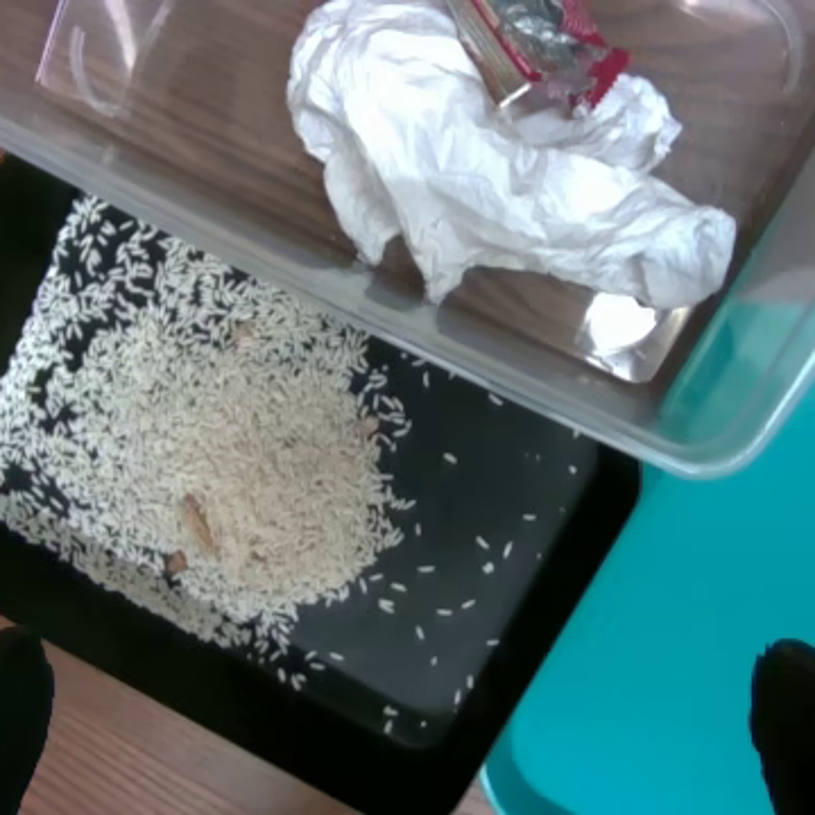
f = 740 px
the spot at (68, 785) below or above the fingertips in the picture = below
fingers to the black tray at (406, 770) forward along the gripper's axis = 14.8 cm
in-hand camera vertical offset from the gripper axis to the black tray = 21.1 cm down
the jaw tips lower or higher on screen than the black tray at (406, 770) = higher
